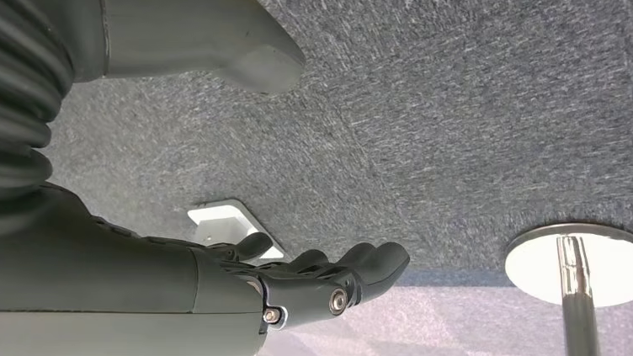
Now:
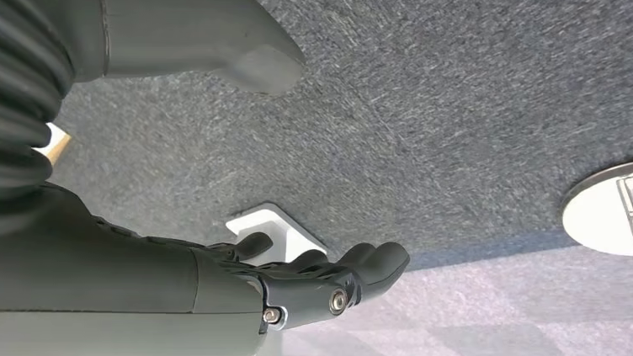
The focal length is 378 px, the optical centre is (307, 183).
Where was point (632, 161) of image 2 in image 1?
[572, 222]
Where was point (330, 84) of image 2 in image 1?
[315, 100]
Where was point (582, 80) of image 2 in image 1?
[543, 144]
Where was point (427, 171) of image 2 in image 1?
[392, 197]
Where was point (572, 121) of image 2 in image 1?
[529, 178]
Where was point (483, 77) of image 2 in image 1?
[458, 124]
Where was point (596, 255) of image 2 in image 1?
[528, 298]
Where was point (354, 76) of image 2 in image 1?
[340, 97]
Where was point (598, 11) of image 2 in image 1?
[567, 88]
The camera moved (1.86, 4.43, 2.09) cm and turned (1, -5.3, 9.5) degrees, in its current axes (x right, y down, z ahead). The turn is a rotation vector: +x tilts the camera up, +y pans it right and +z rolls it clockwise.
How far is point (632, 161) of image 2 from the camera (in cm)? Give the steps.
Match in image 1: (572, 222)
Lens distortion: small
Without the rotation = (572, 222) rotated by (-1, 5.3, -9.5) degrees = (632, 181)
Disparity in y = 181 - 161 = 20 px
Pixels from centre = 181 - 183 = -2 px
Depth = (focal length * move down - pixels from centre * move ahead) / disparity = (378 * 4.43 - (-2) * 2.09) / 20 = (1674.54 - (-4.18)) / 20 = 1678.72 / 20 = 83.9 cm
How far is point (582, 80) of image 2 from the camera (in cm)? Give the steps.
Match in image 1: (543, 144)
Lens distortion: small
Without the rotation = (543, 144) rotated by (-1, 5.3, -9.5) degrees = (584, 105)
Disparity in y = 105 - 80 = 25 px
Pixels from centre = 105 - 183 = -78 px
Depth = (focal length * move down - pixels from centre * move ahead) / disparity = (378 * 4.43 - (-78) * 2.09) / 25 = (1674.54 - (-163.02)) / 25 = 1837.56 / 25 = 73.5 cm
